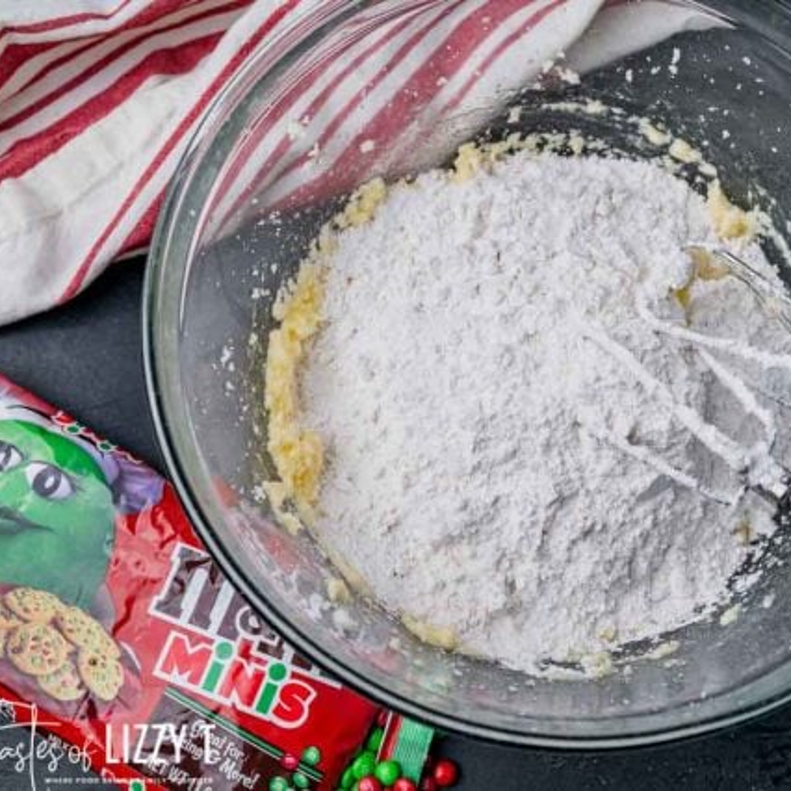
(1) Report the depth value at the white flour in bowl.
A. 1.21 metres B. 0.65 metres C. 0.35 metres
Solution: B
